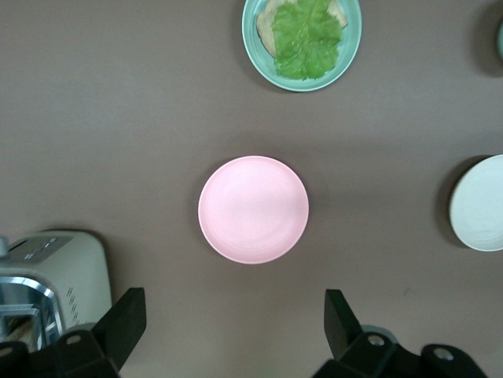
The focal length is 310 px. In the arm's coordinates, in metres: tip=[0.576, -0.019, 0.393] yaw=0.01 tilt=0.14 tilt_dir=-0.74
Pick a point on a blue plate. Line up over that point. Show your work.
Blue plate: at (261, 58)
Where the gripper would land: (226, 187)
Offset right in the picture ≈ 0.066 m
Offset up in the picture ≈ 0.219 m
Picture right, in the arm's axes = (cos(yaw), sin(yaw)) = (cos(0.01), sin(0.01)) = (1.000, 0.010)
Picture up, in the arm's axes = (-sin(yaw), cos(yaw)) = (-0.010, 1.000)
Move = offset right · picture right + offset up · picture up = 0.066 · (1.000, 0.010) + 0.219 · (-0.010, 1.000) = (0.064, 0.220) m
Goal = tip + move = (0.576, -0.019) + (0.064, 0.220) = (0.640, 0.201) m
Length of the move = √(0.064² + 0.220²) = 0.229 m
Already lined up (within 0.02 m)? 0.229 ≥ 0.02, so no
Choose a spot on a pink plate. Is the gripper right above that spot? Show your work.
Pink plate: at (254, 204)
Where the gripper would land: (226, 187)
Offset right in the picture ≈ 0.050 m
Offset up in the picture ≈ -0.033 m
Picture right, in the arm's axes = (cos(yaw), sin(yaw)) = (cos(0.01), sin(0.01)) = (1.000, 0.010)
Picture up, in the arm's axes = (-sin(yaw), cos(yaw)) = (-0.010, 1.000)
Move = offset right · picture right + offset up · picture up = 0.050 · (1.000, 0.010) + (-0.033) · (-0.010, 1.000) = (0.050, -0.033) m
Goal = tip + move = (0.576, -0.019) + (0.050, -0.033) = (0.626, -0.052) m
Length of the move = √(0.050² + (-0.033)²) = 0.060 m
Lined up (within 0.02 m)? 0.060 ≥ 0.02, so no
